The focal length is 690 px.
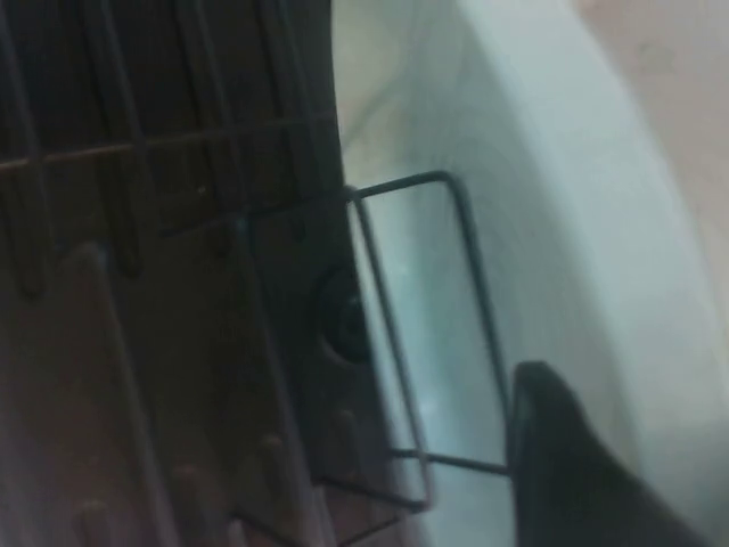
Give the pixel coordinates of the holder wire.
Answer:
(473,263)

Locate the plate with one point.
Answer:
(534,239)

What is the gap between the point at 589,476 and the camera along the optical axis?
3.08 inches

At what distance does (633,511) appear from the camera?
2.79 inches

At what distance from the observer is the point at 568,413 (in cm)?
9.5
